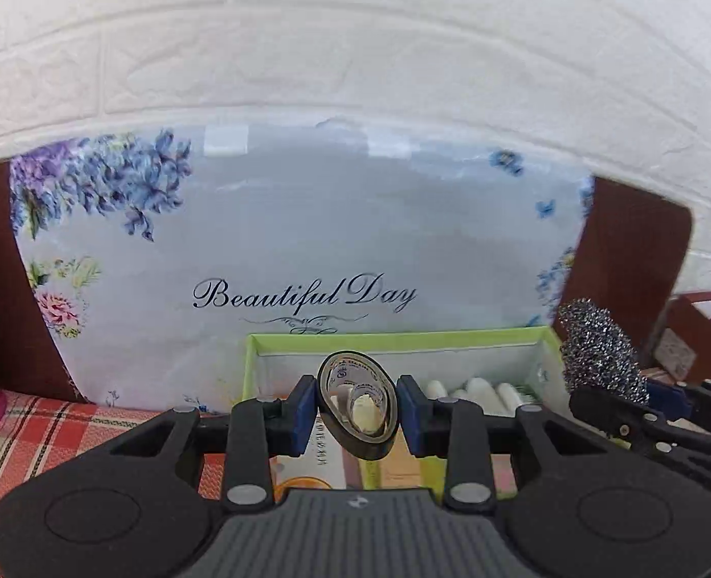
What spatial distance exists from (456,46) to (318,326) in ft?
0.789

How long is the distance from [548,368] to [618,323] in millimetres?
134

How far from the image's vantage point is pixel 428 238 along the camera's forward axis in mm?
275

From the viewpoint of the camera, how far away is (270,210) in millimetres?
247

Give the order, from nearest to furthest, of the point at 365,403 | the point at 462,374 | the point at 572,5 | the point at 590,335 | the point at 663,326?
the point at 365,403 → the point at 590,335 → the point at 572,5 → the point at 462,374 → the point at 663,326

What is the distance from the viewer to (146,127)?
21.7 cm

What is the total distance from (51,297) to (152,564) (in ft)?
1.006

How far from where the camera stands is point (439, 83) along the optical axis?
0.240 metres

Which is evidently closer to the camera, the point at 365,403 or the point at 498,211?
the point at 365,403

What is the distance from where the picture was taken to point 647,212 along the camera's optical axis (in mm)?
297

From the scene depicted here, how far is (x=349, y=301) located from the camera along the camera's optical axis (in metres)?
0.293

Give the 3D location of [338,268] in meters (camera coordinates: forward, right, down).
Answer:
(0.276, -0.012, -0.015)

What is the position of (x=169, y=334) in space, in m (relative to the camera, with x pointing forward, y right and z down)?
(0.284, -0.153, 0.037)

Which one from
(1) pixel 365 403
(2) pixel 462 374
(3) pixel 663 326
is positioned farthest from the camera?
(3) pixel 663 326

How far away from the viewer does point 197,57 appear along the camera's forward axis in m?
0.205

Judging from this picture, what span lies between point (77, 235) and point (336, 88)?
0.713 ft

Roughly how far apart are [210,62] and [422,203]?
0.589 feet

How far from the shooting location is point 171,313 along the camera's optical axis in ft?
0.895

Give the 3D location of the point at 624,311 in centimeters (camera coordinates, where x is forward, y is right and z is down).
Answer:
(35.7, 31.0, 2.6)

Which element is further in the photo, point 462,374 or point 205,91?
point 462,374

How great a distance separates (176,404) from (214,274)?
156 mm

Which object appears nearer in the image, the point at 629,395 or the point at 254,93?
the point at 629,395

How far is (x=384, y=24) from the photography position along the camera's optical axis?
0.698ft
